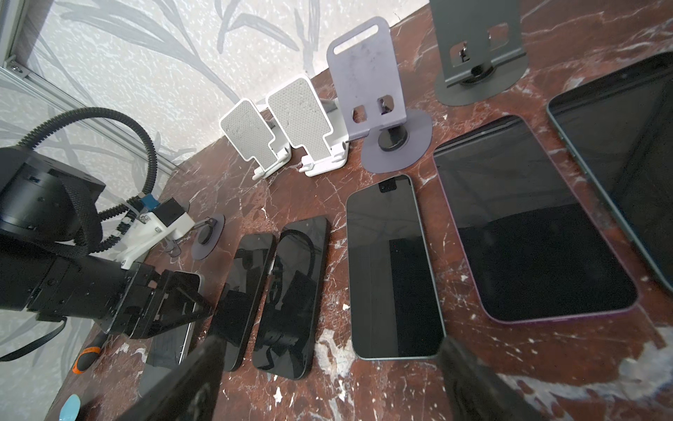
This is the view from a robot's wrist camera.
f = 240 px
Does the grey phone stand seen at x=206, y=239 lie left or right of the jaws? left
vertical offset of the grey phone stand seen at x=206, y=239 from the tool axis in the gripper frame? down 13.4 cm
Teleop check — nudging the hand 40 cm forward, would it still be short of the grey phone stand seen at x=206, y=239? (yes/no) no
